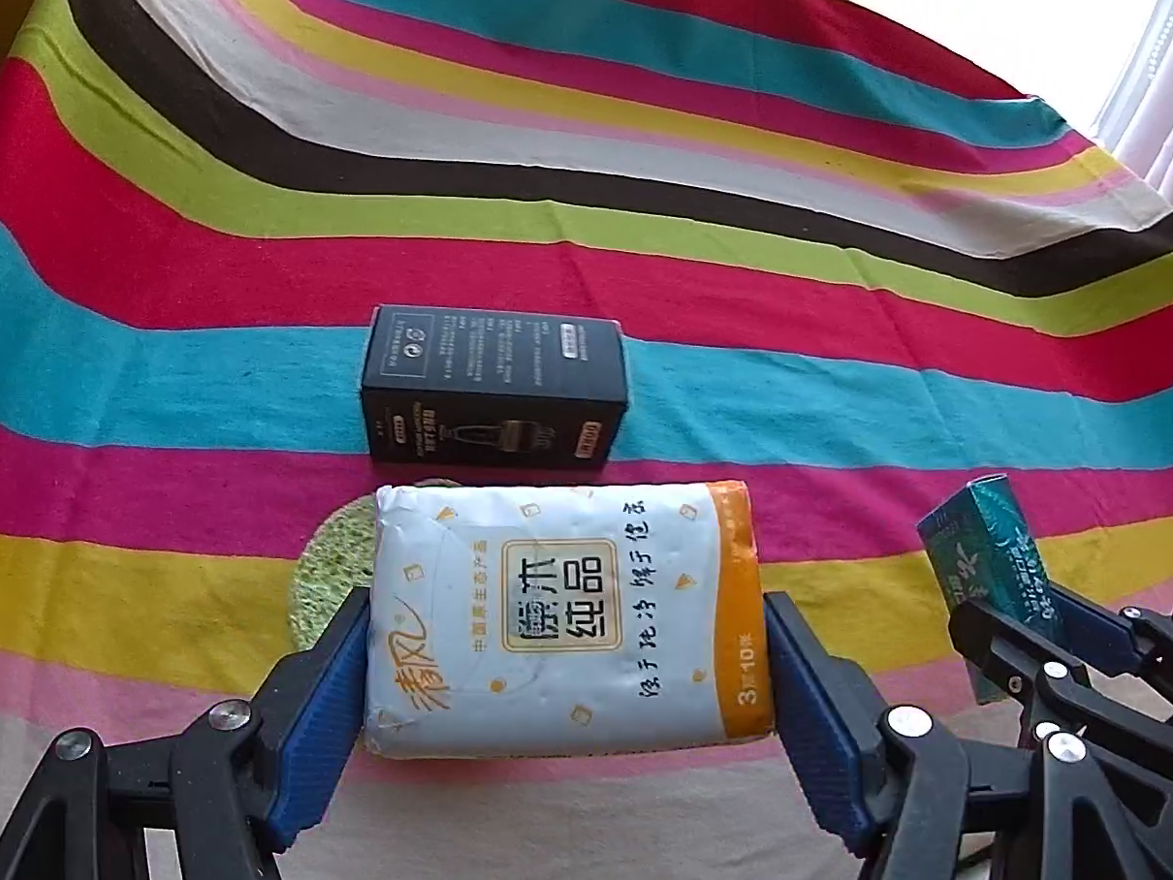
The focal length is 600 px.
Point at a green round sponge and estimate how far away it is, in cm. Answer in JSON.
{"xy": [332, 578], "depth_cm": 15.7}
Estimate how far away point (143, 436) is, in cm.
18.8
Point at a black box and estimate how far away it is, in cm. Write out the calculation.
Position in the image: (496, 384)
Opposite edges: (360, 382), (628, 397)
Span in pixels = sqrt((628 - 360)^2 + (397 - 382)^2) = 268 px
Actual span ≈ 8.1 cm
Depth = focal length * actual span / span in pixels = 600 * 8.1 / 268 = 18.1 cm
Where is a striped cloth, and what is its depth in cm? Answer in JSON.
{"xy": [676, 156], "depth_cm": 38.0}
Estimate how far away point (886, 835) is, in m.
0.052
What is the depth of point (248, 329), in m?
0.227
